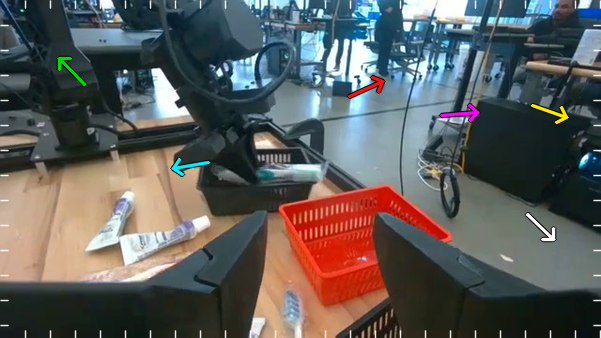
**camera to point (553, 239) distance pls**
5.3 feet

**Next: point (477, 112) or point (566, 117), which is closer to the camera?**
point (566, 117)

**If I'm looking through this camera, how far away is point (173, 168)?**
1.7 feet

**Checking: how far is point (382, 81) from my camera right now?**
16.2 feet

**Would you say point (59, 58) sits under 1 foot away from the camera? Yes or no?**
no

